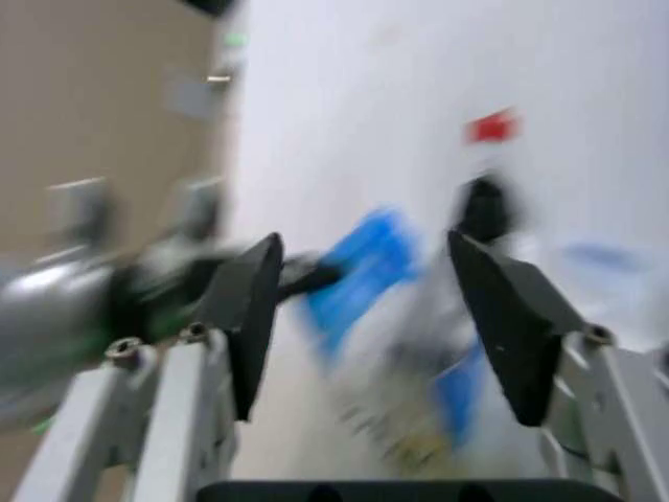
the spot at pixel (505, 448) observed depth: 0.389 m.
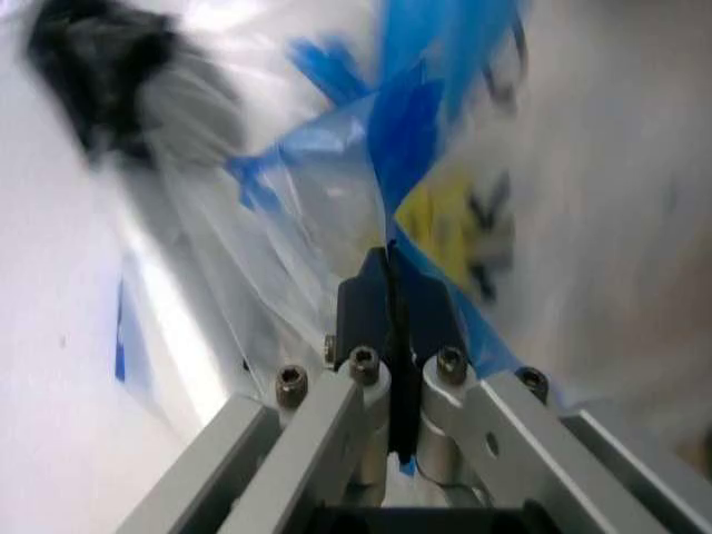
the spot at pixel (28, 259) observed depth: 0.217 m.
